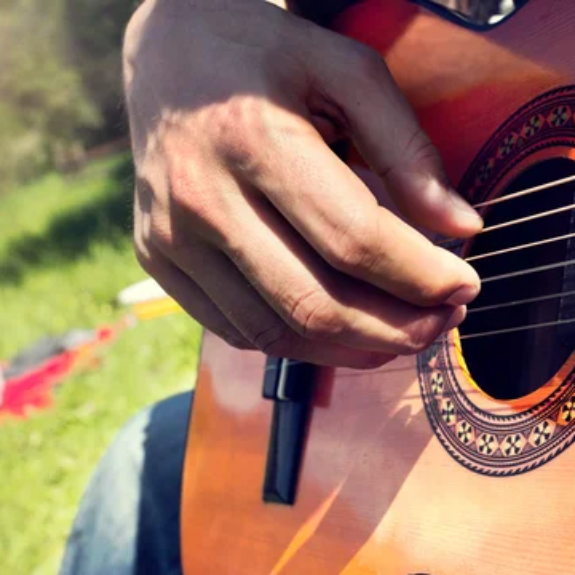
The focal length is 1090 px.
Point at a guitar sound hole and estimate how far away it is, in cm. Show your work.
Pixel: (495, 299)
Edges: (499, 398), (543, 162)
Apparent size = sqrt((543 - 499)**2 + (398 - 162)**2) = 240 px
Real size ~ 8.5 cm
Distance from the camera = focal length * real size / apparent size = 1090 * 8.5 / 240 = 38.6 cm
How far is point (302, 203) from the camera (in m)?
0.34
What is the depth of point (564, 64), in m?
0.35
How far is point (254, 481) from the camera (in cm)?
46.8
